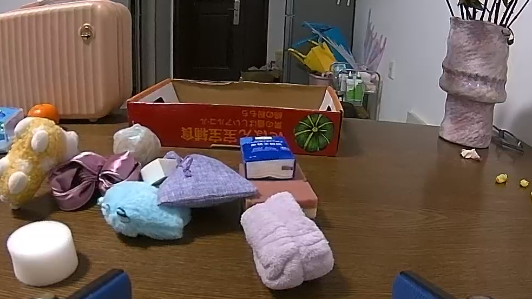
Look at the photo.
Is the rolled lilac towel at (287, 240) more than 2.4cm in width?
yes

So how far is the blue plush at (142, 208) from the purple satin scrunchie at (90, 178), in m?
Around 0.119m, point to point.

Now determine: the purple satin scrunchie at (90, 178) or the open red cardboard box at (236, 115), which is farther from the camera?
It would be the open red cardboard box.

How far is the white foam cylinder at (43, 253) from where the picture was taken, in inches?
11.0in from the camera.

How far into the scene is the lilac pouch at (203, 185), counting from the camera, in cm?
The lilac pouch at (203, 185) sits about 37.4cm away.

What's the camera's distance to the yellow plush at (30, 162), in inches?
Close to 14.9in.

